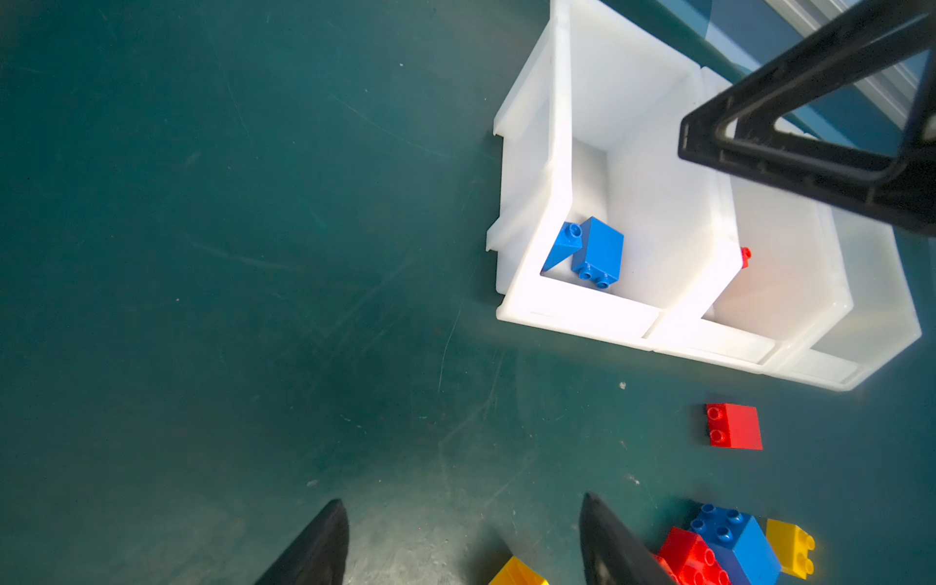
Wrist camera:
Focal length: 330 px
I'm trying to figure out which is farther from the gripper's fingertips, the blue brick near (x=729, y=531) or the yellow brick near (x=791, y=543). Which is it?
Answer: the yellow brick
if the gripper stays where it is, does the long red lego near (x=732, y=421) have to go left to line up with it? Return a boolean.
Answer: true
Looking at this image, if the gripper moves 0.05 meters forward, will the fingertips travel beyond the long red lego near (x=732, y=421)? Return a boolean.
Answer: false
